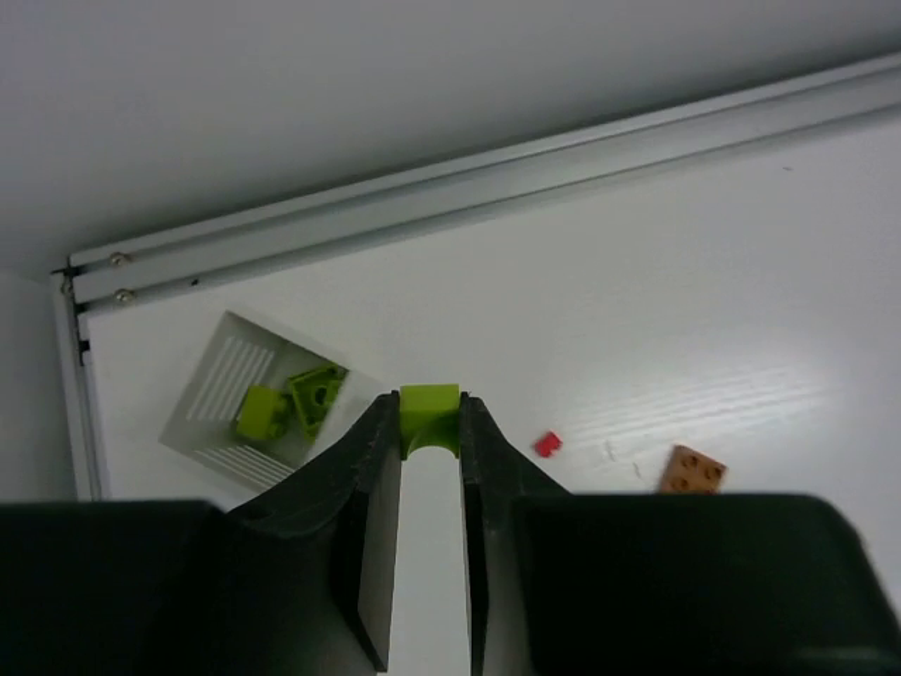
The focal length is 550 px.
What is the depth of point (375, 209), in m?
0.420
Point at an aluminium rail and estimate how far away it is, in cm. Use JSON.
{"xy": [493, 157], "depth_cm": 42.1}
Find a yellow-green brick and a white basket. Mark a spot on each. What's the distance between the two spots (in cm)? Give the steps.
Yellow-green brick: at (430, 409), depth ≈ 13.8 cm
White basket: at (211, 382), depth ≈ 30.1 cm
Difference across the image ≈ 12.7 cm
Depth difference = 30.1 - 13.8 = 16.3 cm
Total distance = √(difference across the image² + depth difference²) = √(12.7² + 16.3²) = 20.7 cm
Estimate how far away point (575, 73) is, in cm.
37.8
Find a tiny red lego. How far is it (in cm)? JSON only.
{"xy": [549, 445], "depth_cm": 36.5}
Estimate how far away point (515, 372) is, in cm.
37.9
